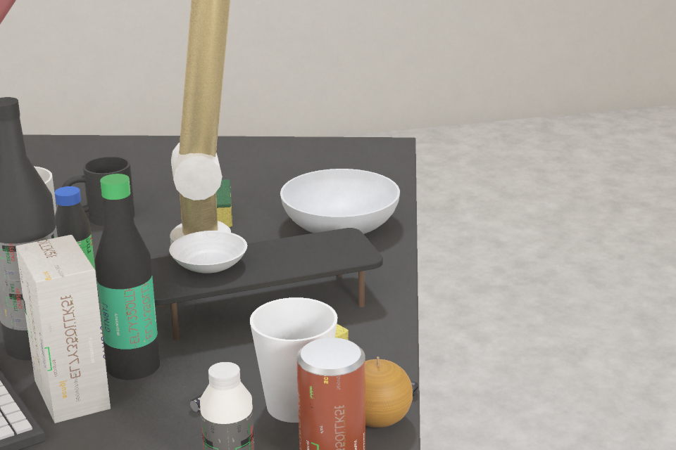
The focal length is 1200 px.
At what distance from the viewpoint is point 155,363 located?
1353 mm

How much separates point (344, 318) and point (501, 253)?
73.94 inches

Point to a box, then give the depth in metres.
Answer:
[64, 327], 1.227 metres

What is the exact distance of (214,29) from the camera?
1473mm

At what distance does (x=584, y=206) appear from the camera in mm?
3560

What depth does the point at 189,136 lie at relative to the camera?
153.0cm

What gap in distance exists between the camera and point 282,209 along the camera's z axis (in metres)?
1.75

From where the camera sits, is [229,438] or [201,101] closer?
[229,438]

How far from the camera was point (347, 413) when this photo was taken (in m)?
1.15

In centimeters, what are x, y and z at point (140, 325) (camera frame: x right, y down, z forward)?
(-21.7, 11.1, 131.8)

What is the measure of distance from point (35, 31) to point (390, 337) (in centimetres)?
263.1

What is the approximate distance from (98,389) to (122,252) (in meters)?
0.15

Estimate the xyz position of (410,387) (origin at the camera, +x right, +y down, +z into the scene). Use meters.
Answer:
(0.074, 0.167, 1.238)

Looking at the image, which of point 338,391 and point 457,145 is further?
point 457,145

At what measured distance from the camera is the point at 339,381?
1131mm

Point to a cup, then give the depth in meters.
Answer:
[285,352], 1.213 meters

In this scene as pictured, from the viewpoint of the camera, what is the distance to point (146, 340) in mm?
1330

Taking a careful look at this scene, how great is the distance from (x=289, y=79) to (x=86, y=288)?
282.1 centimetres

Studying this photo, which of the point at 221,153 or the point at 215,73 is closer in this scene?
the point at 215,73
